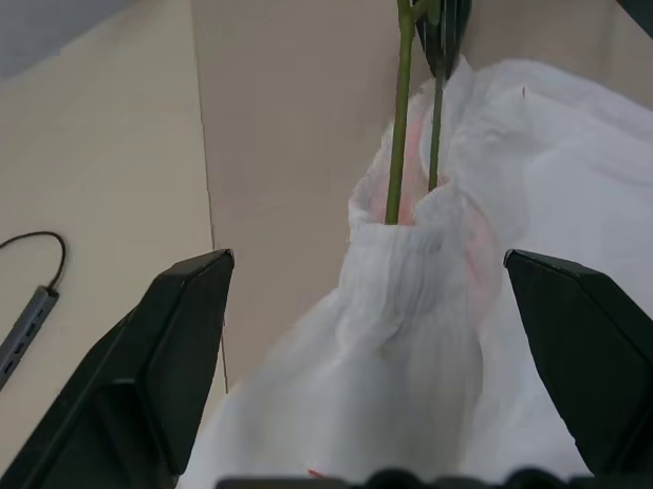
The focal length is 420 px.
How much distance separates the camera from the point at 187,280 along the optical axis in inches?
3.00

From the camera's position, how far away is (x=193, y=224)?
38.8cm

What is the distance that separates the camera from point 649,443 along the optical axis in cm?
6.2

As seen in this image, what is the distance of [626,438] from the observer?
0.208ft

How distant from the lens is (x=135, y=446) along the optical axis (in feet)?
0.21

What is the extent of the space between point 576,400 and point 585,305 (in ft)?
0.06

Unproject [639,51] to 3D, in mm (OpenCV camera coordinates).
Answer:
(208, -129, 272)

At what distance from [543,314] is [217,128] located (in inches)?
15.68

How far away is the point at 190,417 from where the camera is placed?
0.244 ft

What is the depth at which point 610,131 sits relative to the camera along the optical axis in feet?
0.84

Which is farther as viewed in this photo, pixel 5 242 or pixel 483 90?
pixel 5 242

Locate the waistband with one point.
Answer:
(414, 263)

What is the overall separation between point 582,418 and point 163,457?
73 millimetres

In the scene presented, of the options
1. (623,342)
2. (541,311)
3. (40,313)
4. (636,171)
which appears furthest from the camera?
(40,313)

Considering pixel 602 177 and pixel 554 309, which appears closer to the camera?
pixel 554 309

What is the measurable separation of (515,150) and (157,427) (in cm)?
27.8

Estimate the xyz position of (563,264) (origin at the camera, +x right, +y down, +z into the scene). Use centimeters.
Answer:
(4.9, 0.4, 8.6)

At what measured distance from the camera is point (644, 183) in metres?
0.24
